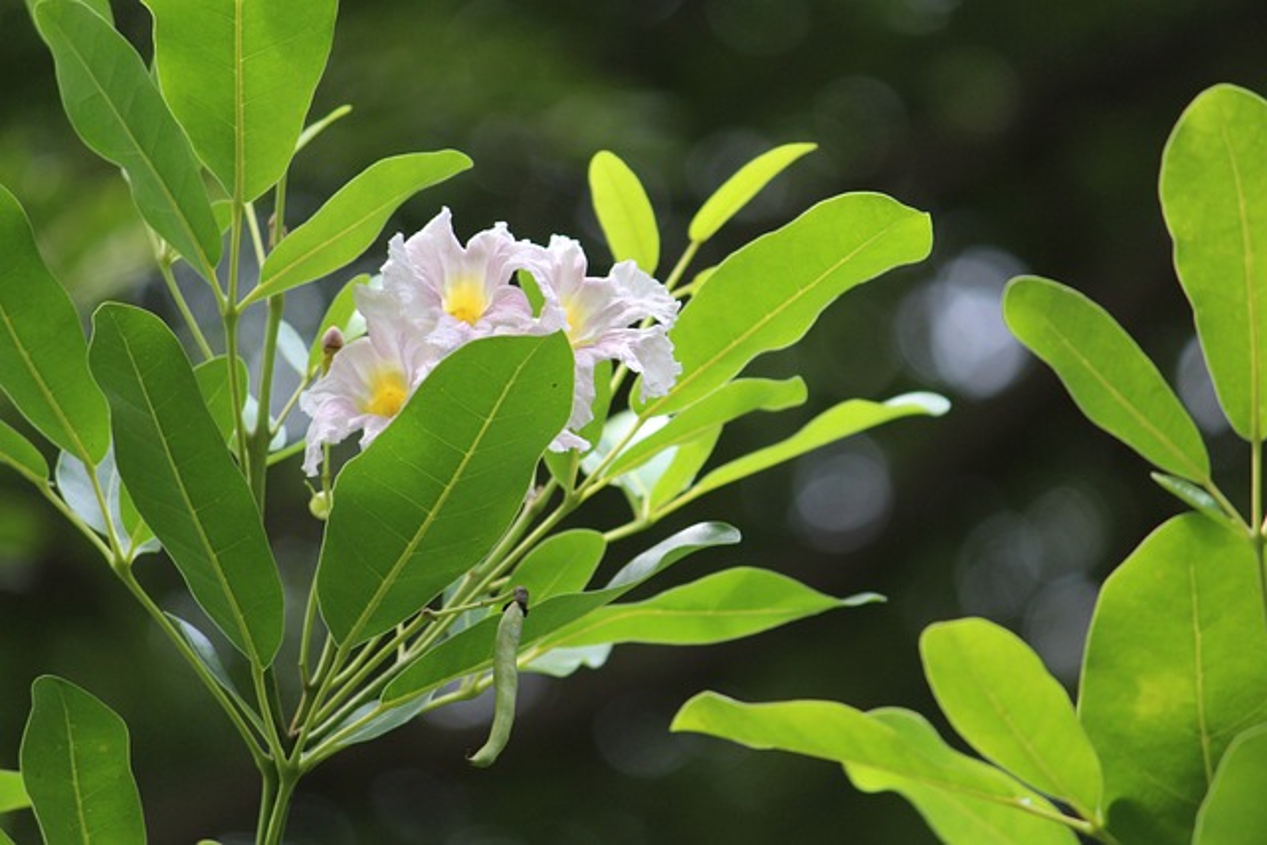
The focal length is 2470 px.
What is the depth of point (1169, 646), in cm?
79.0
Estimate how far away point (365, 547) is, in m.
0.756
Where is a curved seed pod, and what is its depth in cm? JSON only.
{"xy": [503, 677], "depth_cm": 73.0}
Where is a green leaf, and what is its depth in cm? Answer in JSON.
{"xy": [189, 475], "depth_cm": 74.5}
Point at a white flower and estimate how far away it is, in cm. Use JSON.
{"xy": [604, 325], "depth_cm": 81.2}
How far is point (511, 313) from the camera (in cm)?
79.0
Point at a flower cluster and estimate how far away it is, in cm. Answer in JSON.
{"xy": [480, 307], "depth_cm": 79.0}
